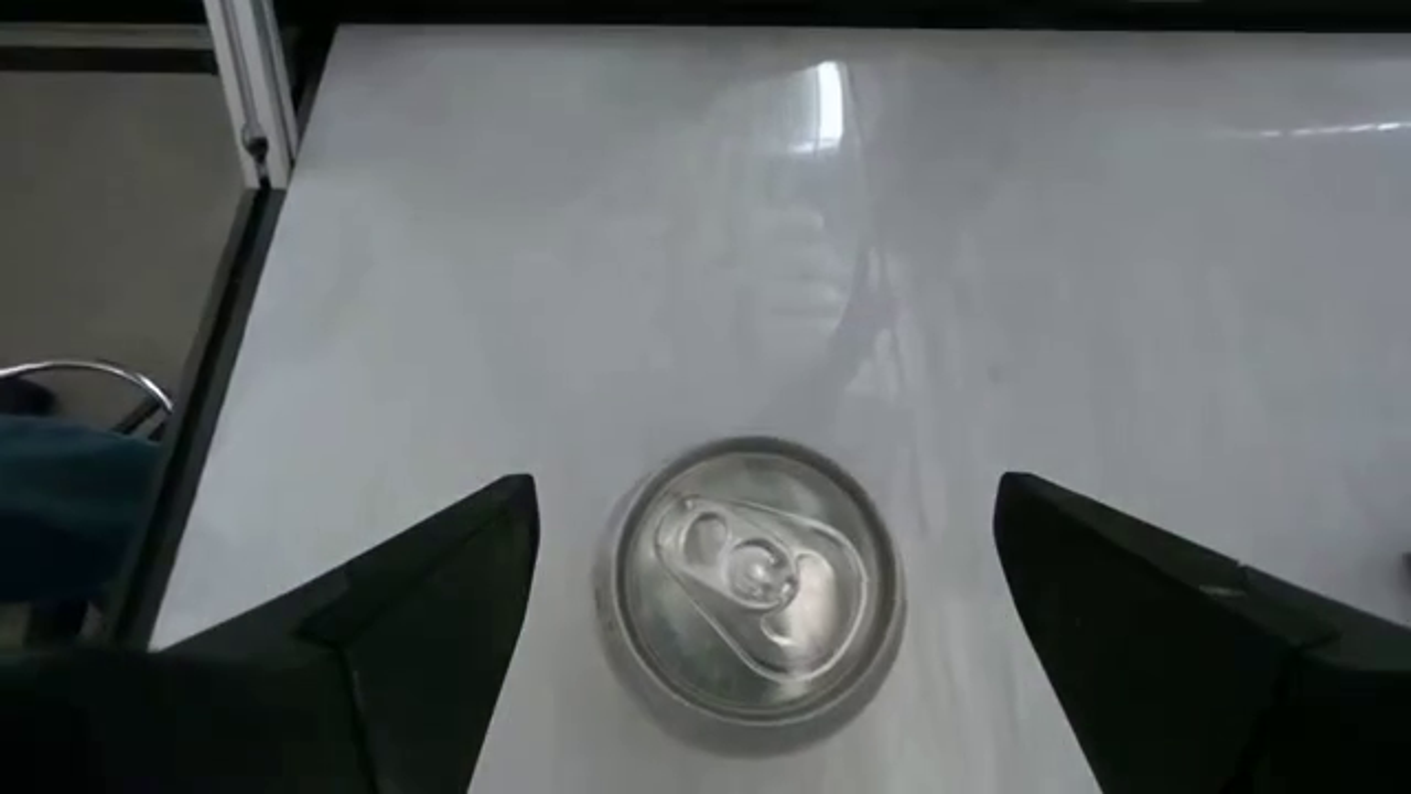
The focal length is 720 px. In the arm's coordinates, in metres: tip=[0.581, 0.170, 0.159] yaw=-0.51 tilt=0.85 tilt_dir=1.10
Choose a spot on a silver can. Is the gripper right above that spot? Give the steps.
Silver can: pixel (746, 576)
Where the gripper would land: (769, 571)
Offset right in the image ≈ -0.004 m
Offset up in the image ≈ 0.000 m
Image right, in the arm's axes = (cos(yaw), sin(yaw)) = (cos(-0.51), sin(-0.51)) = (0.873, -0.488)
Image up, in the arm's axes = (-sin(yaw), cos(yaw)) = (0.488, 0.873)
Move = offset right · image right + offset up · image up = -0.004 · (0.873, -0.488) + 0.000 · (0.488, 0.873) = (-0.003, 0.002) m
New position = tip + move = (0.581, 0.170) + (-0.003, 0.002) = (0.578, 0.172) m
Distance to move = √((-0.003)² + 0.002²) = 0.004 m
Lined up (within 0.02 m)? 0.004 < 0.02, so yes
